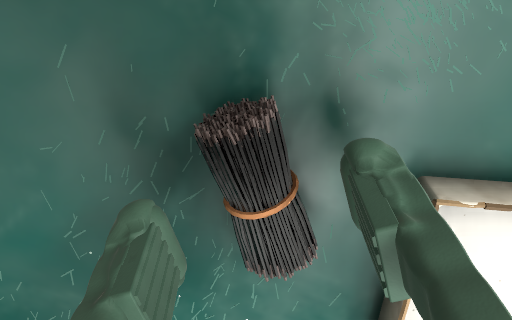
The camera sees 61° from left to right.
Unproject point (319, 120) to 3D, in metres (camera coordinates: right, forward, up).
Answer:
(0.022, 0.152, 0.014)

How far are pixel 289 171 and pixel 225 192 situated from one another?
0.022 m

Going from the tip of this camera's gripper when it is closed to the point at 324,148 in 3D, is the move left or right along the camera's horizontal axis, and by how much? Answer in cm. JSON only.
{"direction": "right", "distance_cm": 2.4}

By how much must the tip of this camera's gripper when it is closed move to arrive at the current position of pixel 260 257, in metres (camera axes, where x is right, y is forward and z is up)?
(0.001, 0.011, -0.016)

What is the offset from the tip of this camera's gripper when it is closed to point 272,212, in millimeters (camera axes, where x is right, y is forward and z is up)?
(4, 2, 0)

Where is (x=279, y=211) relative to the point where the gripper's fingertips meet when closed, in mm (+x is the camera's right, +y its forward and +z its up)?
(6, 4, 0)

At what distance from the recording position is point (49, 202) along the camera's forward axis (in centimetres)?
16.6

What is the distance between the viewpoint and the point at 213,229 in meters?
0.171

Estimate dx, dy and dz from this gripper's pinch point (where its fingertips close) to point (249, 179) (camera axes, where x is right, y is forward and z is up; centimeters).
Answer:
(-0.3, -0.1, 1.1)

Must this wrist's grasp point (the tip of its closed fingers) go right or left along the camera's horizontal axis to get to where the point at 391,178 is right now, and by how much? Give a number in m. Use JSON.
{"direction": "right", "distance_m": 0.033}

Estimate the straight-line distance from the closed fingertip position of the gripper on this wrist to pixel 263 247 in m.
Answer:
0.015

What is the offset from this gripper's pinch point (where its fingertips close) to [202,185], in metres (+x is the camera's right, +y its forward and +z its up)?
(-0.021, 0.028, 0.007)

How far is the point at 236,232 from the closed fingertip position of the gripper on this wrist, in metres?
0.020

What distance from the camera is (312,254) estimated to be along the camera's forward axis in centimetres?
15.0

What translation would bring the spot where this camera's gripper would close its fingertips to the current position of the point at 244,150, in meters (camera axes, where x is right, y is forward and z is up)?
(-0.004, -0.005, 0.019)

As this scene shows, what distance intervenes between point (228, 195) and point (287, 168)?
0.83 inches

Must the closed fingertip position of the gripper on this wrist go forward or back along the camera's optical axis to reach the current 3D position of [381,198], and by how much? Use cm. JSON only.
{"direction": "back", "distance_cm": 3.1}

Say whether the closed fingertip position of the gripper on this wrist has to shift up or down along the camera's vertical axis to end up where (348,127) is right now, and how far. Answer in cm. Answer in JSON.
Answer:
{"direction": "up", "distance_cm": 2.8}

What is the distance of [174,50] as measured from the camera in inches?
5.58

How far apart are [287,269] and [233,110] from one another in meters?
0.056
